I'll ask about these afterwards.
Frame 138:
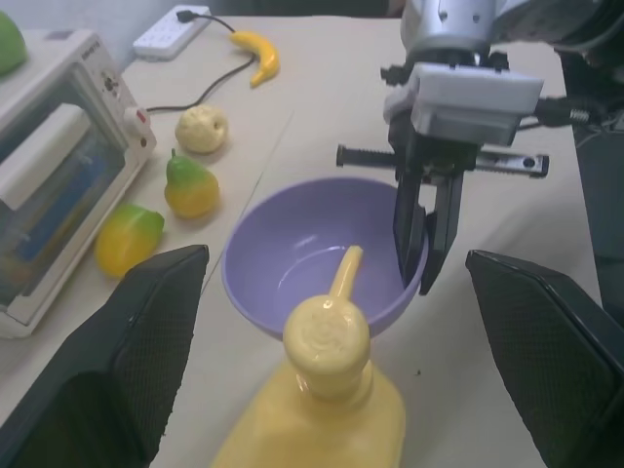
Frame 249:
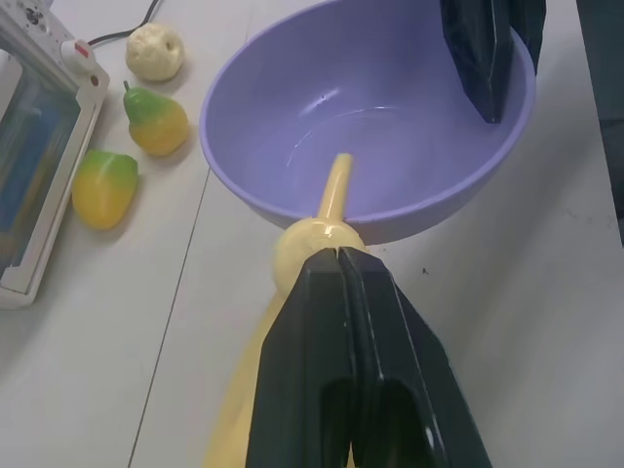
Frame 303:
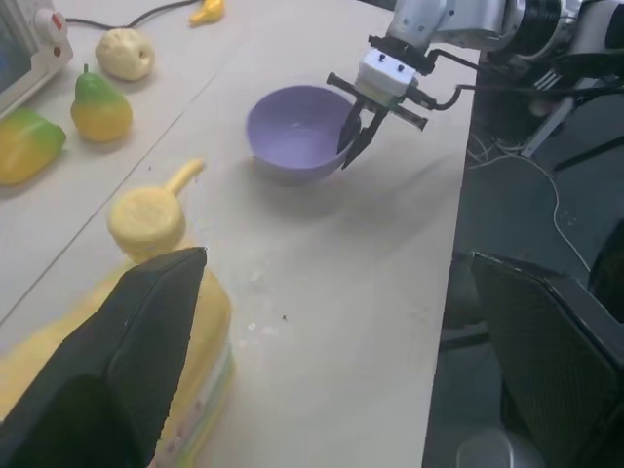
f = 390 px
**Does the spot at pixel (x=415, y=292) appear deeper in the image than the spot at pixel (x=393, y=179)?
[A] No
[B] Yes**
[A] No

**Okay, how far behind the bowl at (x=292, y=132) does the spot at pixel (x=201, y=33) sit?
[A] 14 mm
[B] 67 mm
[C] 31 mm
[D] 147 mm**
[D] 147 mm

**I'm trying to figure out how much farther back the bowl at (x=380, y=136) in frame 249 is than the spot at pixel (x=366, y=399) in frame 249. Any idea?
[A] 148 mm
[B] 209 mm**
[A] 148 mm

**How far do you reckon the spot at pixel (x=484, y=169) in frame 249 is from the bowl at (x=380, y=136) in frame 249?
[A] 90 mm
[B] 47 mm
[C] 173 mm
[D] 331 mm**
[A] 90 mm

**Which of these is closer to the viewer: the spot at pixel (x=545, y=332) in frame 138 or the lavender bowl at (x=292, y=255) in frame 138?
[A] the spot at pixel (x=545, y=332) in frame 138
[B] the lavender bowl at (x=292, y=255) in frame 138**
[A] the spot at pixel (x=545, y=332) in frame 138

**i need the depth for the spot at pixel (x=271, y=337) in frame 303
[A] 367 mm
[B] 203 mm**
[A] 367 mm

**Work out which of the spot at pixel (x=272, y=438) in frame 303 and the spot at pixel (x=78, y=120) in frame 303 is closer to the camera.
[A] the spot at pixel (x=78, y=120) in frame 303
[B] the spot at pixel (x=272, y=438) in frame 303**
[B] the spot at pixel (x=272, y=438) in frame 303

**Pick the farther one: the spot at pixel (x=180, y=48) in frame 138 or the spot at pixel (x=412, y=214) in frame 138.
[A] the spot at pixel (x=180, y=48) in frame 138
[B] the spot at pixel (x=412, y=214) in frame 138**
[A] the spot at pixel (x=180, y=48) in frame 138

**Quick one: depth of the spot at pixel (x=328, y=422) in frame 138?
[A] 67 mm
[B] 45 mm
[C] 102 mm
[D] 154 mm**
[D] 154 mm

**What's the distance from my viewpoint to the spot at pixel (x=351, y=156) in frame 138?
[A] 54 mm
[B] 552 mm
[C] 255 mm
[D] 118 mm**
[C] 255 mm

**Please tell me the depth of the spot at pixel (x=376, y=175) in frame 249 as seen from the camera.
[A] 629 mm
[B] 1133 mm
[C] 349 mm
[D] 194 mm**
[D] 194 mm

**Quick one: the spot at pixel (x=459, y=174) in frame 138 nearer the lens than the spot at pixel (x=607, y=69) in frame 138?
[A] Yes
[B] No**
[A] Yes

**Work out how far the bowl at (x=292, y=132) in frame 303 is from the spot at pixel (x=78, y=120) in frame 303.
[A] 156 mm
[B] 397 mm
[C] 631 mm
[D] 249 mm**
[D] 249 mm

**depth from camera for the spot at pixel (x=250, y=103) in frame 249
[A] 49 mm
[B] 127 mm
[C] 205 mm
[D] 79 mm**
[C] 205 mm

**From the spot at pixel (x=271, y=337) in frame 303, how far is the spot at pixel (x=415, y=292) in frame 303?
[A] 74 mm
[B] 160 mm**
[B] 160 mm

